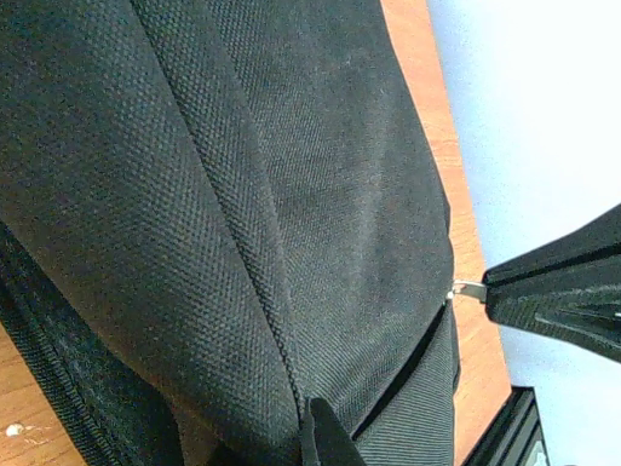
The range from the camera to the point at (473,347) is 52.5 cm.
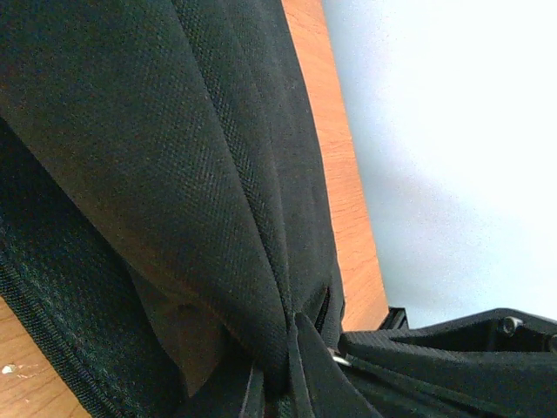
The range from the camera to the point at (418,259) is 66.9 cm.
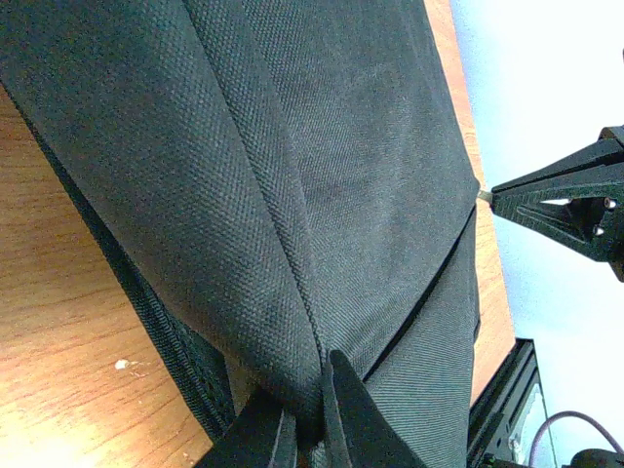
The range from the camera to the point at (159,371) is 17.2 cm.
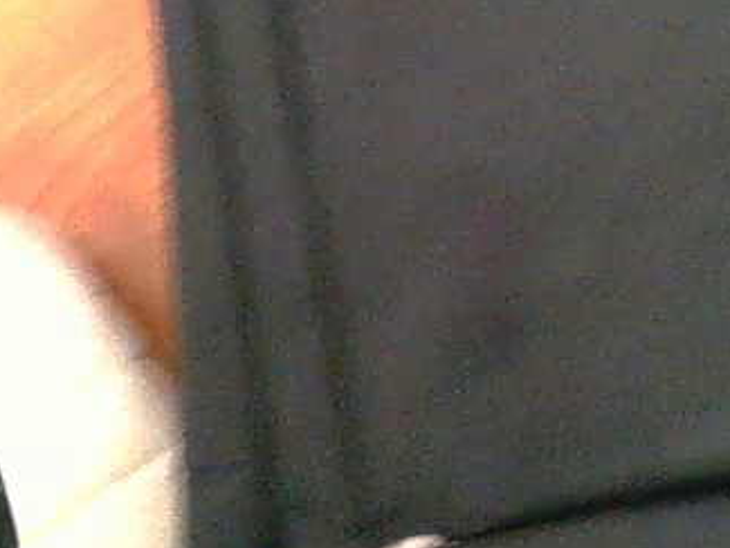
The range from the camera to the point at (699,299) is 15.8 cm.
